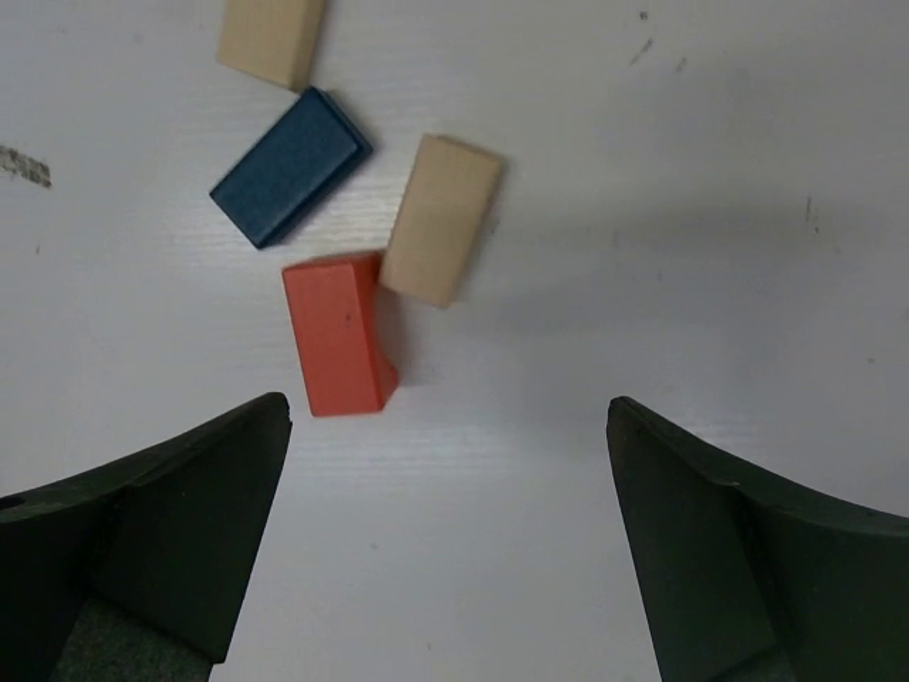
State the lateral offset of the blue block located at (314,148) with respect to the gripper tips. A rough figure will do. left by 2 inches
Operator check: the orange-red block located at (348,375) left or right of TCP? left
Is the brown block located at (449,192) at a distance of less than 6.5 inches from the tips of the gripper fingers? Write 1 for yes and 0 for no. 1
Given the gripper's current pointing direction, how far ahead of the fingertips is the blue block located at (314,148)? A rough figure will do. ~4 inches
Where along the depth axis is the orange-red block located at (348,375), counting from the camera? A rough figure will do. ~8 inches
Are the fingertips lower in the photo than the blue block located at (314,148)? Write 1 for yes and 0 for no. 1
